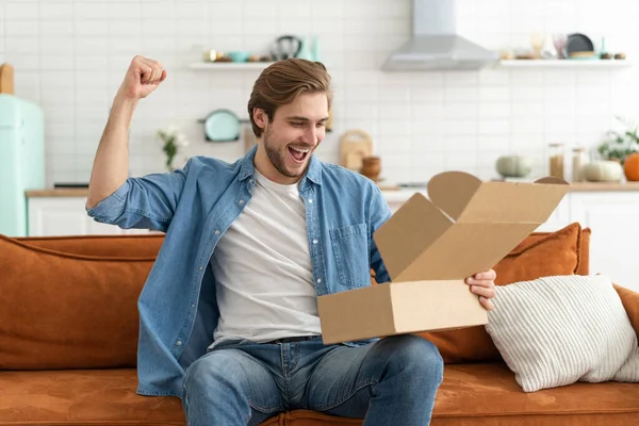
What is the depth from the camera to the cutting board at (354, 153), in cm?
554.7
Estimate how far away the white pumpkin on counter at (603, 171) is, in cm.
506.2
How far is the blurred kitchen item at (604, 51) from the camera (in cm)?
544.5
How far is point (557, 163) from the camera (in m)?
5.355
